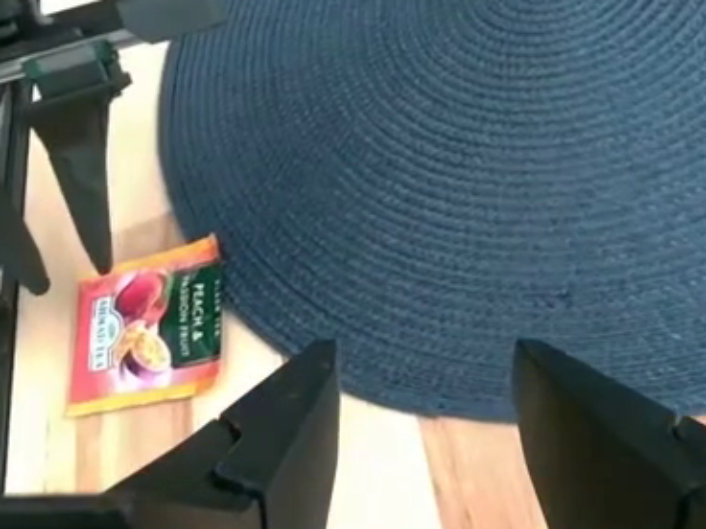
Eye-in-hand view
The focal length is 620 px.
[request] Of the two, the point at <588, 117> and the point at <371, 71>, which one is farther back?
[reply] Farther: the point at <371, 71>
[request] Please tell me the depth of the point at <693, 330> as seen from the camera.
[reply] Approximately 185 millimeters.
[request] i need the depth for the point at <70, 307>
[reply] I'd say 285 millimeters.
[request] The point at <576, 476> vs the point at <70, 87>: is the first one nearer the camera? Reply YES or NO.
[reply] YES
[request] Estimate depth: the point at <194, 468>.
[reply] The camera is 62 millimeters from the point at <194, 468>.
